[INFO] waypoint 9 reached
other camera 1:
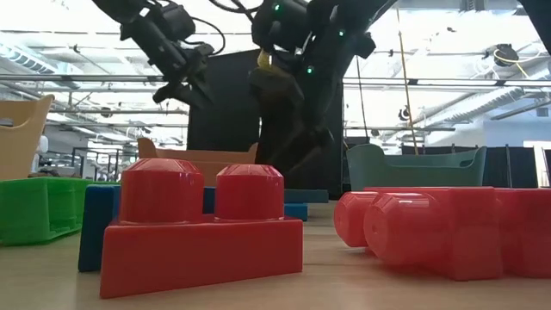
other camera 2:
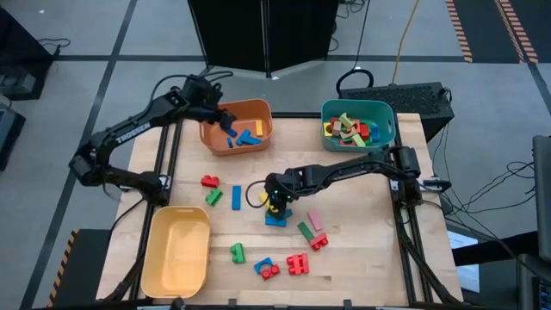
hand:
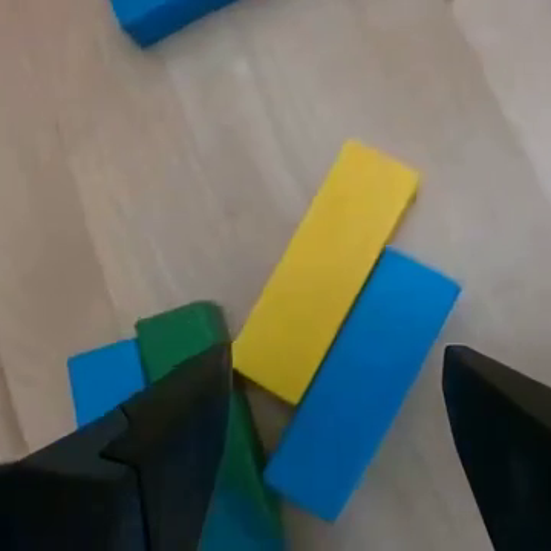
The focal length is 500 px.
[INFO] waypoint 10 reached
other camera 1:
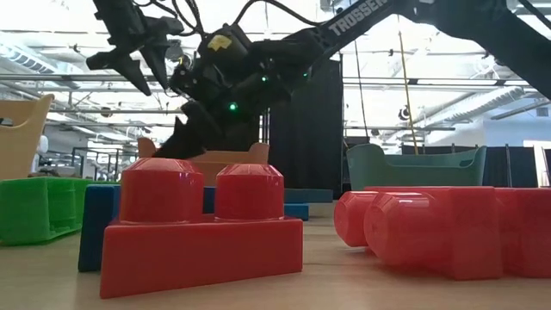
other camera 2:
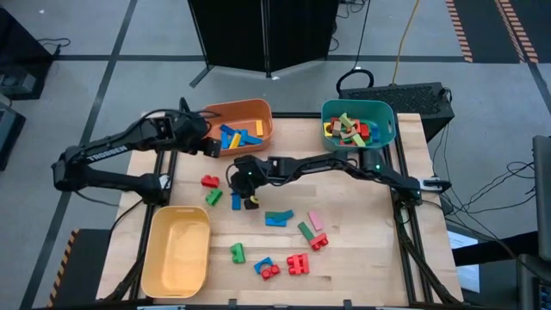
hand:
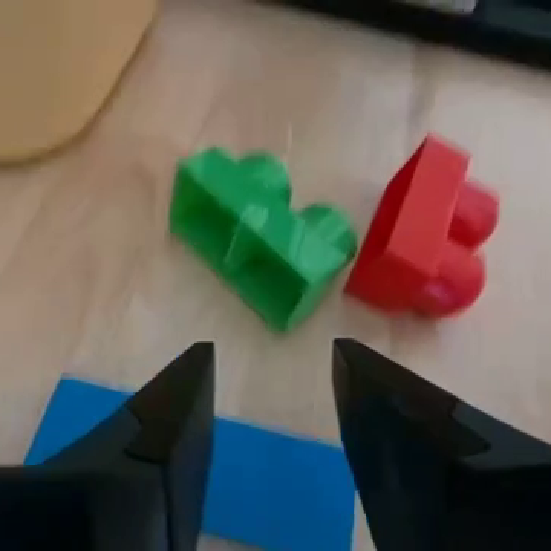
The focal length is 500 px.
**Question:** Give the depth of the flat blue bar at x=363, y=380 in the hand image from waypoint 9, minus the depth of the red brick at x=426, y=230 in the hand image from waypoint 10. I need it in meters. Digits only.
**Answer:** -0.03

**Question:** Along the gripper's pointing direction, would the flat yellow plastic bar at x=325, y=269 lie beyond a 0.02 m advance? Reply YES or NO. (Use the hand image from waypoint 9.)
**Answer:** YES

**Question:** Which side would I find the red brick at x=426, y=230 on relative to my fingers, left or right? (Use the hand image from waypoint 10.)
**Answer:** right

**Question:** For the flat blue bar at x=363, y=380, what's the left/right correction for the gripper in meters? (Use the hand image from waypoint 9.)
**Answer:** 0.01 right

